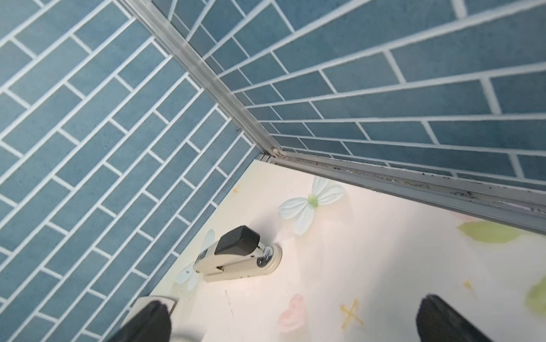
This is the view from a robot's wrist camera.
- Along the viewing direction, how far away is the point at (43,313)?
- Roughly 49.0 centimetres from the viewpoint.
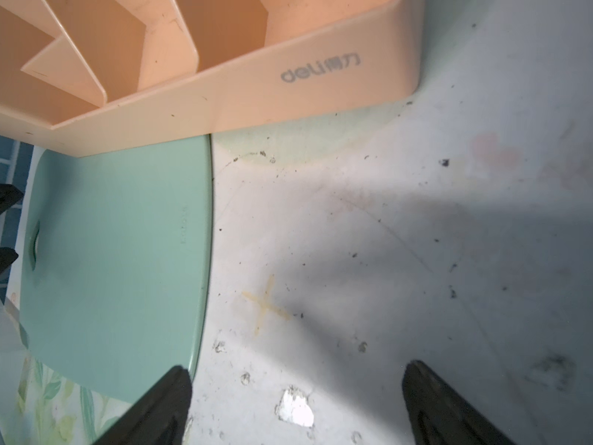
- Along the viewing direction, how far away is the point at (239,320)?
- Roughly 13.9 centimetres from the viewpoint.
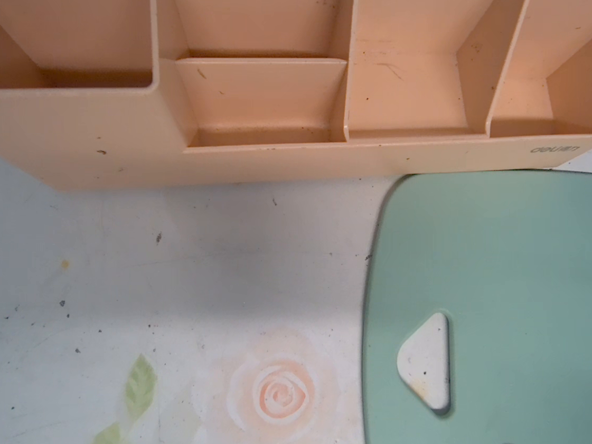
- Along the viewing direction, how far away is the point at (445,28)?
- Roughly 19.6 centimetres from the viewpoint.
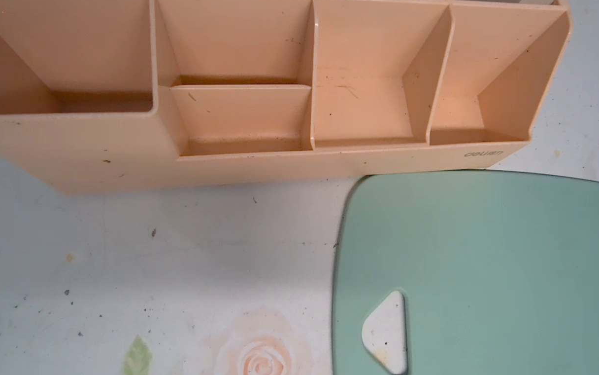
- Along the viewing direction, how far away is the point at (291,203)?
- Roughly 24.7 centimetres from the viewpoint.
